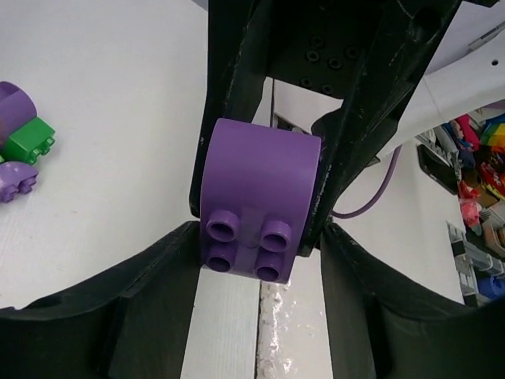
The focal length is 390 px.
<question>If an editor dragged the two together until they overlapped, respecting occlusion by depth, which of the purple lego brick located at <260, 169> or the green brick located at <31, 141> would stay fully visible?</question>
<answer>The purple lego brick</answer>
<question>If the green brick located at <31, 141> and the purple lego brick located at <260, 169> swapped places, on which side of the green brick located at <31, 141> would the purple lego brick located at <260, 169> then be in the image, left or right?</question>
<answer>Left</answer>
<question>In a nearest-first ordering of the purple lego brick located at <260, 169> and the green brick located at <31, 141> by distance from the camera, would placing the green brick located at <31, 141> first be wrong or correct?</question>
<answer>Wrong</answer>
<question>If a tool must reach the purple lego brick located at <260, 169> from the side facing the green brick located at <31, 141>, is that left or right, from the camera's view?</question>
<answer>Left</answer>
